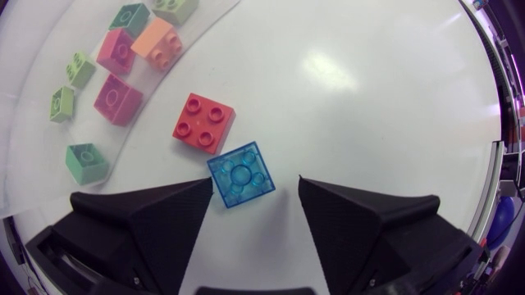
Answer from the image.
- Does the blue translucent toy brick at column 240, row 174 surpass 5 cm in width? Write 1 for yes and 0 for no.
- 0
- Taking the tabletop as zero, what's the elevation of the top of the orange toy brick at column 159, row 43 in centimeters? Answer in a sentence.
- The top of the orange toy brick at column 159, row 43 is 3.4 cm above the tabletop.
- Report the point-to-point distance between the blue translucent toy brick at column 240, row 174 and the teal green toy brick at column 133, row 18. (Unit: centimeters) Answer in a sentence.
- The straight-line distance between the blue translucent toy brick at column 240, row 174 and the teal green toy brick at column 133, row 18 is 16.6 cm.
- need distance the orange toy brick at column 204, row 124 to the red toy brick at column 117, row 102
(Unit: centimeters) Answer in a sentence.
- Measured in 3D, the distance from the orange toy brick at column 204, row 124 to the red toy brick at column 117, row 102 is 7.3 cm.
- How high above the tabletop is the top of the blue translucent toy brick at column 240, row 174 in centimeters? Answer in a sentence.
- Measured up from the tabletop, the highest point of the blue translucent toy brick at column 240, row 174 is at 2.1 cm.
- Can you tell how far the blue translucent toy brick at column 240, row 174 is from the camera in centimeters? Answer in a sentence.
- The distance from the camera to the blue translucent toy brick at column 240, row 174 is 10.8 cm.
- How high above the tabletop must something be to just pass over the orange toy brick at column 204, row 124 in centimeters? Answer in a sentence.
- The top of the orange toy brick at column 204, row 124 is 2.2 cm above the tabletop.
